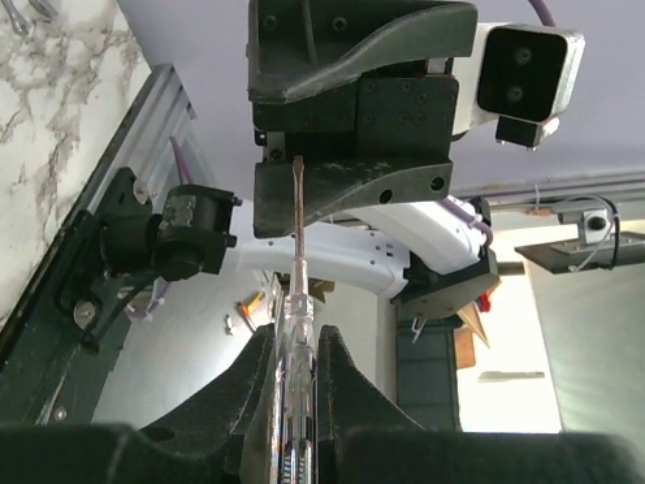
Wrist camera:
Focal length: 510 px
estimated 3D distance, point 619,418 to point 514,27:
270.6 centimeters
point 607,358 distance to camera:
259.0 centimeters
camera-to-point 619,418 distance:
240.1 centimeters
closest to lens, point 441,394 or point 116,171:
point 116,171
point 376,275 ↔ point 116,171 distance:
32.0 centimeters
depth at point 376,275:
53.8 centimeters
